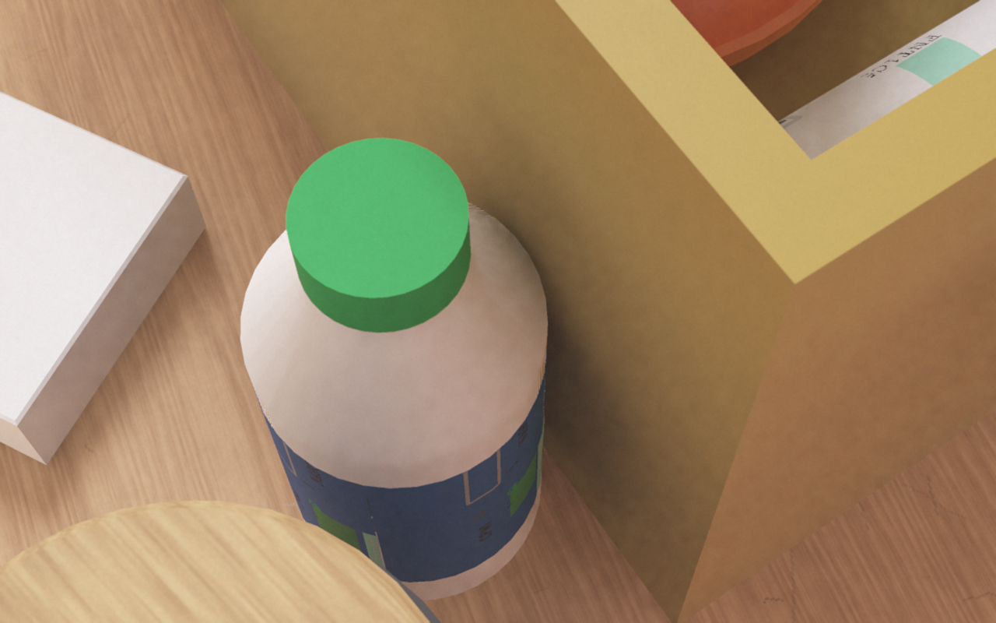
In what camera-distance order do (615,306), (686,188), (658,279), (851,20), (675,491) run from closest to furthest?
(686,188)
(658,279)
(615,306)
(675,491)
(851,20)

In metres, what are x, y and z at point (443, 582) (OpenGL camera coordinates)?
(-0.012, -0.060, -0.348)

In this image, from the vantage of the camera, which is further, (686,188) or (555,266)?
(555,266)

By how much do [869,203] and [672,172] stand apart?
27mm

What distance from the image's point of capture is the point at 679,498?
0.298 m

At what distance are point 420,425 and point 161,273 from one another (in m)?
0.136

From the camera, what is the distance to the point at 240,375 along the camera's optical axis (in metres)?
0.383

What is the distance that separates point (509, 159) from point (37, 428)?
0.145 metres

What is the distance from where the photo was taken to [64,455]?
37.5 centimetres

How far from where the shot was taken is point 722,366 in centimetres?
24.1

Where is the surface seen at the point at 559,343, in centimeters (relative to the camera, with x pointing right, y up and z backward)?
(1.2, -0.6, -31.4)

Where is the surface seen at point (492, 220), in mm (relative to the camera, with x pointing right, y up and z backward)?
(-1, 17, -297)

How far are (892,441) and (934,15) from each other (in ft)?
0.483

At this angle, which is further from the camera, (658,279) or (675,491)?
(675,491)

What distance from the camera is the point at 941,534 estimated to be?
36.4 cm

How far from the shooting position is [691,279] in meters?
0.233

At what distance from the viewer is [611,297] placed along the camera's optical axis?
0.270 metres

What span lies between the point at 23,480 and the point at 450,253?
0.544ft

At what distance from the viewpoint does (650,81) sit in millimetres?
216

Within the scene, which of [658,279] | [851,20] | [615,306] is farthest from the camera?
[851,20]

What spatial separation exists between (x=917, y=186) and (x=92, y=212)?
22.5cm

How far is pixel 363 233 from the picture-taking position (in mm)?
255

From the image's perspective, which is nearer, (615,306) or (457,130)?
(615,306)
